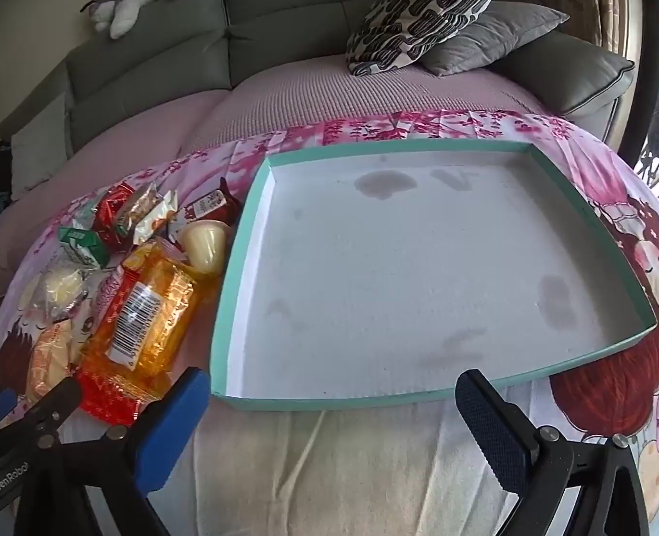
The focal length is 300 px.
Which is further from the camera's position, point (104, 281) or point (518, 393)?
point (104, 281)

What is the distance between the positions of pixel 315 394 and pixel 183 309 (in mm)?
102

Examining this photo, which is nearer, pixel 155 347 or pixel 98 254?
pixel 155 347

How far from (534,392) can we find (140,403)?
255mm

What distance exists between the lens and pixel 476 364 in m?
0.150

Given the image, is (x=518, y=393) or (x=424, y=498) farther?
(x=518, y=393)

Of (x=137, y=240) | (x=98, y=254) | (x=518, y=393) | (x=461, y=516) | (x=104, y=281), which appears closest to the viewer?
(x=461, y=516)

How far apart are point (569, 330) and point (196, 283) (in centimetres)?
26.1

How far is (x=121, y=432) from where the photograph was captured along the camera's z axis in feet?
0.192

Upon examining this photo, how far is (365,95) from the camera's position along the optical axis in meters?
0.437

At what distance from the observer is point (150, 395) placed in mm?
153

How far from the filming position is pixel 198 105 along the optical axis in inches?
27.53

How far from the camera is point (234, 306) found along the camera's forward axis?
18.0 cm

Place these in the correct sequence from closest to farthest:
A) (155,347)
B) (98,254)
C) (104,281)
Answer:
(155,347)
(104,281)
(98,254)

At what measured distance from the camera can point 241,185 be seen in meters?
0.308

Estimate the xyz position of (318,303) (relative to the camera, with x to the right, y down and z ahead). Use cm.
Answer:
(-0.7, 2.3, 19.3)

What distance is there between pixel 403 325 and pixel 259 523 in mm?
144

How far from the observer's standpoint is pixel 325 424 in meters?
0.144

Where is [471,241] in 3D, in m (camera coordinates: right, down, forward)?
(0.109, -0.022, 0.208)

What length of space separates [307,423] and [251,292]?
10.1 centimetres

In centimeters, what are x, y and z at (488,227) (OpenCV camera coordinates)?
(12.9, -3.4, 21.5)

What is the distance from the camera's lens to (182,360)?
182mm

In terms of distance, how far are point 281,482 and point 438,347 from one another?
11.7 cm
